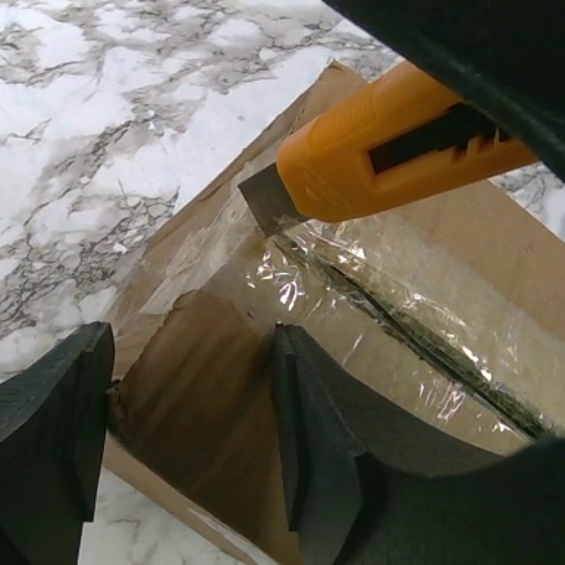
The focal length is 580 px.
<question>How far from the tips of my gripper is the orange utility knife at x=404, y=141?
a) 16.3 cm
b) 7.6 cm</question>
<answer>b)</answer>
